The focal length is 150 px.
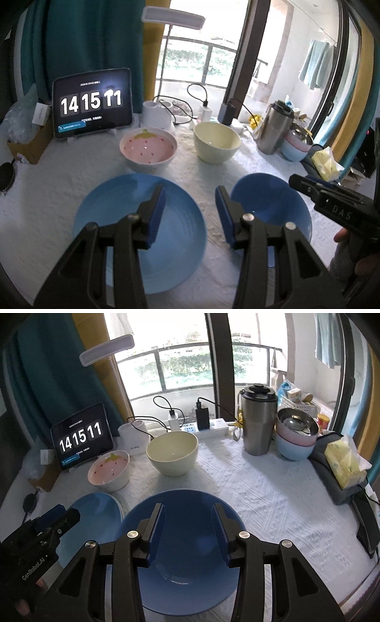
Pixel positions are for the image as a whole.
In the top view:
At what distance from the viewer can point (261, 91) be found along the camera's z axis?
6.372ft

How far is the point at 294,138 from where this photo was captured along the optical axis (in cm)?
36.6

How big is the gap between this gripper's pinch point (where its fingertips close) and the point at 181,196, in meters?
0.108

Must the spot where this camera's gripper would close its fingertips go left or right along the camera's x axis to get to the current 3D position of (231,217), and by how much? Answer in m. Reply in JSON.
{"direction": "right", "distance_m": 0.025}

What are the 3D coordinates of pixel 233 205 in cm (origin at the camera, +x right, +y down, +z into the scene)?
(2.9, 3.5, 8.9)

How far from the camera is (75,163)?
26.1cm

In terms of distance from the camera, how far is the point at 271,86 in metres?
1.889

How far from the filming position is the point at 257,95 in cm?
198.9

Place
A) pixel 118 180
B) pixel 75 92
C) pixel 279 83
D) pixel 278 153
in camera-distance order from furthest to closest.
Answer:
pixel 279 83
pixel 278 153
pixel 75 92
pixel 118 180

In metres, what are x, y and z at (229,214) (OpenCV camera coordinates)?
(0.024, 0.038, 0.081)

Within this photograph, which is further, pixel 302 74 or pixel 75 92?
pixel 302 74

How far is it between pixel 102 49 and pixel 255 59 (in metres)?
0.567

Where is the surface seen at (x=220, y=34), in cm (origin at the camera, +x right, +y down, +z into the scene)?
(40.9, -157.6, 142.7)

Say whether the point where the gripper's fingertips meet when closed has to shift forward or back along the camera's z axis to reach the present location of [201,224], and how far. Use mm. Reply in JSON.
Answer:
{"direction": "forward", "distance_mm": 61}

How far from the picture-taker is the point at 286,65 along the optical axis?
1628mm

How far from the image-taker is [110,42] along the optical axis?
0.882 ft

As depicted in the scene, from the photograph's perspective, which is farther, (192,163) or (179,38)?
(179,38)

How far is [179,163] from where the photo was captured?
33.8 centimetres

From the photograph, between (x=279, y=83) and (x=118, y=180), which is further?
(x=279, y=83)

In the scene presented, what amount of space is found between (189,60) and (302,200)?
1981mm

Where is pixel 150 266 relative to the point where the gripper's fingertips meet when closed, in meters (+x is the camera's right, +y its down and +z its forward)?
(-0.054, 0.126, 0.025)

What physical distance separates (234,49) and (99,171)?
2.167 meters

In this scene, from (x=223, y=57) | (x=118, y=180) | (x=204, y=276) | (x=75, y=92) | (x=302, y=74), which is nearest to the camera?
(x=204, y=276)

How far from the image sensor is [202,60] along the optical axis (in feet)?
5.496

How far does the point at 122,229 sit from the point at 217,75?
86.80 inches

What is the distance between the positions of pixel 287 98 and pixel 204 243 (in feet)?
2.088

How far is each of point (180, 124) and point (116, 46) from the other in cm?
32.4
